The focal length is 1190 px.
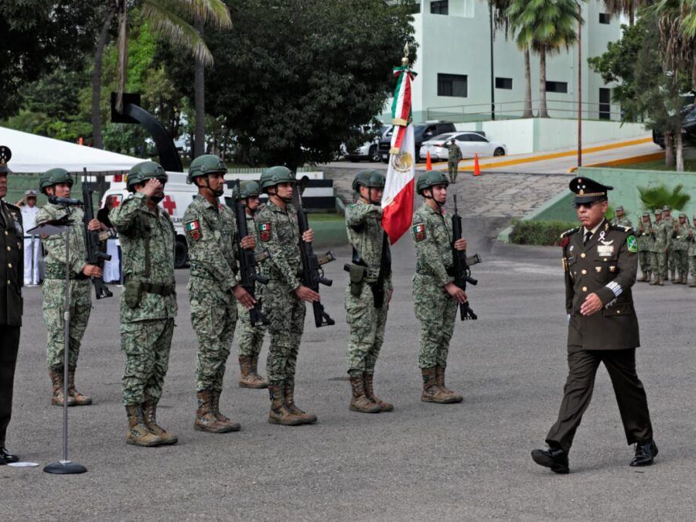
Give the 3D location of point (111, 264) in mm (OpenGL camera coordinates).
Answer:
(-4696, -77, -23580)

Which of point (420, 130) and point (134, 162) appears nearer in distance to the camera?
point (134, 162)

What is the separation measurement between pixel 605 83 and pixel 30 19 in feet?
117

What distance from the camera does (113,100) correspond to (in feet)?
97.8

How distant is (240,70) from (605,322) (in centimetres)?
3073

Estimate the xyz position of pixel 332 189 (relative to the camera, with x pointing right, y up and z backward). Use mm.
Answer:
(-510, 2430, -40153)

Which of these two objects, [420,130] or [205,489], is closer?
[205,489]

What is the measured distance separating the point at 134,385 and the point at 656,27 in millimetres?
36819

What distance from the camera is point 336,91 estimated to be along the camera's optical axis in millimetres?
37717

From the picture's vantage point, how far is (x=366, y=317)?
10.0m

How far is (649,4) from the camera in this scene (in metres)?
49.7

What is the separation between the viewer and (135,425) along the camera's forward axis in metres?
8.54

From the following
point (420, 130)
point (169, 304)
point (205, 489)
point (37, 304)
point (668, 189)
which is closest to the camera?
point (205, 489)

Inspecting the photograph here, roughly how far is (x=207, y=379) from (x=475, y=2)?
167ft

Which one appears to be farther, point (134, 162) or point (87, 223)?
point (134, 162)

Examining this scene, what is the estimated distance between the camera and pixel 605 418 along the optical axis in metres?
9.68

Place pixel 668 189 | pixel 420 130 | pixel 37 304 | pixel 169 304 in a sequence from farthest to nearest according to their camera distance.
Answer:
pixel 420 130 → pixel 668 189 → pixel 37 304 → pixel 169 304

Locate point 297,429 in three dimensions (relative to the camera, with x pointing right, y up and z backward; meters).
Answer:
(-0.40, -1.32, -9.27)

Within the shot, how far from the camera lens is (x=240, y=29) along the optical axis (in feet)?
124

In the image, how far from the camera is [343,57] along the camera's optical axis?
38500 mm

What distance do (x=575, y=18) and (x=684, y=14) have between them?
1749 centimetres

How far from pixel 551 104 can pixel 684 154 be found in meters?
14.4

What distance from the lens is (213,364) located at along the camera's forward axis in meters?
9.05
